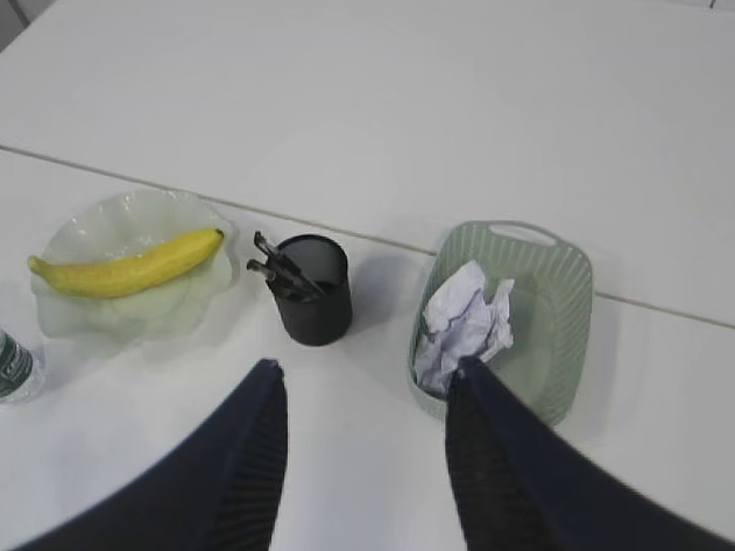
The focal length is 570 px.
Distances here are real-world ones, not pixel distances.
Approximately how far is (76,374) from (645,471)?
0.587 metres

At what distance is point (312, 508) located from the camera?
54.4cm

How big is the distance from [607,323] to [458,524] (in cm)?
26.9

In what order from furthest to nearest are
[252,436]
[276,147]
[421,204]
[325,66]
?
[325,66] > [276,147] > [421,204] > [252,436]

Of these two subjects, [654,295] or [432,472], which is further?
[654,295]

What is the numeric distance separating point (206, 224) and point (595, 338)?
1.504 ft

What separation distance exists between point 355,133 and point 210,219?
0.841 ft

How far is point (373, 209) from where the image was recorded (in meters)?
0.735

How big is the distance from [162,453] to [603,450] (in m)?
0.431

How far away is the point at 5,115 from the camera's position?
2.834 ft

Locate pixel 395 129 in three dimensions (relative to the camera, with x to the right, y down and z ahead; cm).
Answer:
(4.0, -20.8, 81.0)

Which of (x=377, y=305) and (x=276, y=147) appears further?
(x=276, y=147)

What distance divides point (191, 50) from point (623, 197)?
27.54 inches

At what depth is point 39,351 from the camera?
0.647 meters

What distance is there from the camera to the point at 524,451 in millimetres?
82

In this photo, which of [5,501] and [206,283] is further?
[206,283]

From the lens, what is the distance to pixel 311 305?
55.8 cm

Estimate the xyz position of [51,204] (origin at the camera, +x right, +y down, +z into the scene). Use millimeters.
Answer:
(-419, -95, 763)

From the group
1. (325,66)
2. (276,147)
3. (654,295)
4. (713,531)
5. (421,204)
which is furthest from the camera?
(325,66)

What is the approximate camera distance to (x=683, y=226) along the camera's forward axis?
0.694m

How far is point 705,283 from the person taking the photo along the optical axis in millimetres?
650

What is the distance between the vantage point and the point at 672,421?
56.9 cm

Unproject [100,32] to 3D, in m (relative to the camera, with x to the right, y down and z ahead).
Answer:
(-0.453, -0.414, 0.966)
